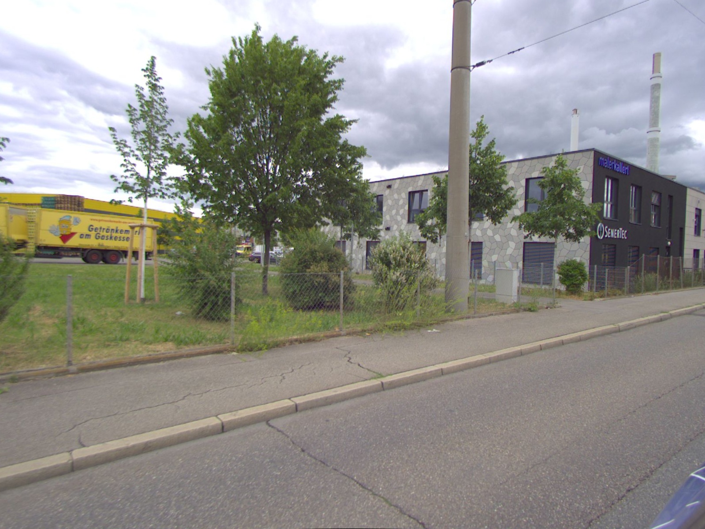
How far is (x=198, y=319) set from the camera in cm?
876

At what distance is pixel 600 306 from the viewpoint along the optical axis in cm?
1295

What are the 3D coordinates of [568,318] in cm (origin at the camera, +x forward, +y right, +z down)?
(1037, 512, 122)

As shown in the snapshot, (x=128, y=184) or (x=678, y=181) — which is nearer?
(x=128, y=184)

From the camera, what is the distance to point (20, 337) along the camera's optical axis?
6.79m

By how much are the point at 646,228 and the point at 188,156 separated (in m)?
29.0

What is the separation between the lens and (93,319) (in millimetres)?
8249

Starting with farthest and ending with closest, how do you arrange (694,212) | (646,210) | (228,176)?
(694,212) > (646,210) > (228,176)

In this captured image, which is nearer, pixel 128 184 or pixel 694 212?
pixel 128 184

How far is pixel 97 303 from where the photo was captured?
975 cm

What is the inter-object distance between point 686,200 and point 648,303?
27.3 m

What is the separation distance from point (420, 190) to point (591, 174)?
12.7 meters

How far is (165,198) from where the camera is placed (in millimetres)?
10253

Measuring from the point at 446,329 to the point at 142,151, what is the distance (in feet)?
25.8

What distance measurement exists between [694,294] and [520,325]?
14.6 metres

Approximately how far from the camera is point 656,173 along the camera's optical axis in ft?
98.2

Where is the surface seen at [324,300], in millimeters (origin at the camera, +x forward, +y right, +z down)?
(10744, -689, 851)

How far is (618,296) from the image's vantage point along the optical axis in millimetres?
15684

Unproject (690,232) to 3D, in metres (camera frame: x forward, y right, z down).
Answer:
(35.41, 27.45, -2.48)

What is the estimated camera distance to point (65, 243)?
32.5 m

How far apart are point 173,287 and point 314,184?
7559 mm

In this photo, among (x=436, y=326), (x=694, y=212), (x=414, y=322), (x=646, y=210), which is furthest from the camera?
(x=694, y=212)

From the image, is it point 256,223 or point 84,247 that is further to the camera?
point 84,247
